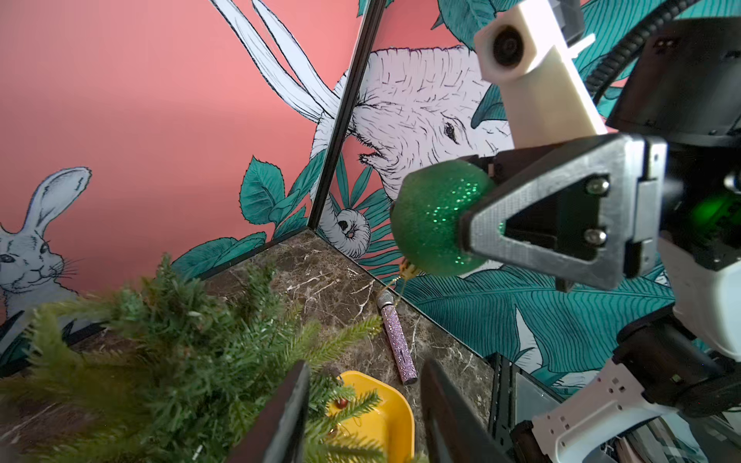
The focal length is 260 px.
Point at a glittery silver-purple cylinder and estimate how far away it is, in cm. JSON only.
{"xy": [405, 365], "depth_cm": 59.9}
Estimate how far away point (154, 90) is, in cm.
41.2
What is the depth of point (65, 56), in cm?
32.0
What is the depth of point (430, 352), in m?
0.69
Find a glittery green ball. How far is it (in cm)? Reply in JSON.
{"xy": [441, 188], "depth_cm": 11.4}
